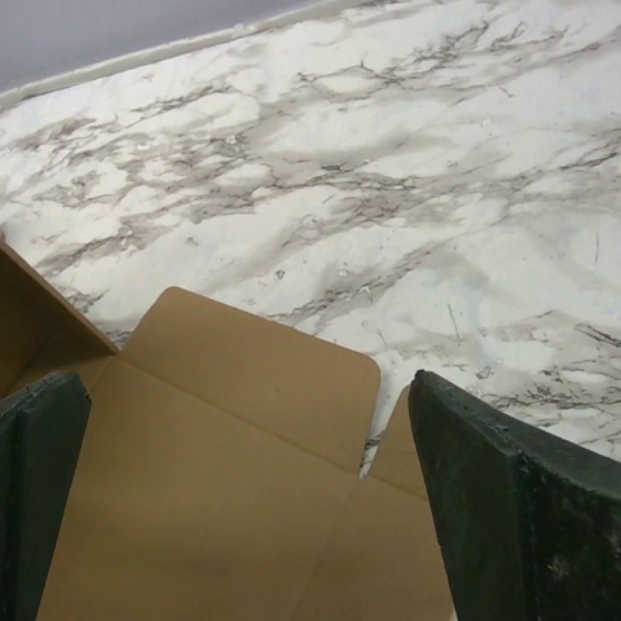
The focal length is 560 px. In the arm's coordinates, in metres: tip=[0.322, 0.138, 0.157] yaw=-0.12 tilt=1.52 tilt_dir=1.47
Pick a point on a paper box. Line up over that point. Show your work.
Paper box: at (228, 524)
Going straight down, the gripper lands at: (363, 529)
Offset right in the image: about -0.068 m
Offset up in the image: about 0.009 m
Image right, in the arm's axes = (cos(yaw), sin(yaw)) = (cos(-0.12), sin(-0.12)) = (0.993, -0.120)
Image up, in the arm's axes = (-sin(yaw), cos(yaw)) = (0.120, 0.993)
Move = offset right * image right + offset up * image up = -0.068 * (0.993, -0.120) + 0.009 * (0.120, 0.993) = (-0.066, 0.017) m
Goal = tip + move = (0.322, 0.138) + (-0.066, 0.017) = (0.256, 0.155) m
Distance to move = sqrt((-0.066)^2 + 0.017^2) = 0.068 m
Lined up to begin with (within 0.02 m)? 0.068 >= 0.02, so no
